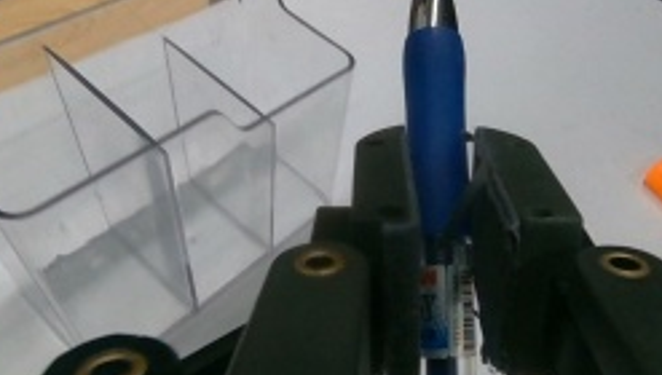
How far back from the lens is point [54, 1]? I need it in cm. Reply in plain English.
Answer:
Point [54, 1] sits 40.0 cm from the camera.
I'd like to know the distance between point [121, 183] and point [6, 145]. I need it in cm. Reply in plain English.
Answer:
The estimated distance from point [6, 145] to point [121, 183] is 5.8 cm.
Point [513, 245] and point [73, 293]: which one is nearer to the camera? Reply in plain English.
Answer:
Comparing how far point [513, 245] and point [73, 293] are from the camera, the nearer is point [513, 245].
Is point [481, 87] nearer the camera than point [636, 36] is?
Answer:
yes
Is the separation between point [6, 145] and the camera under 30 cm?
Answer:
yes
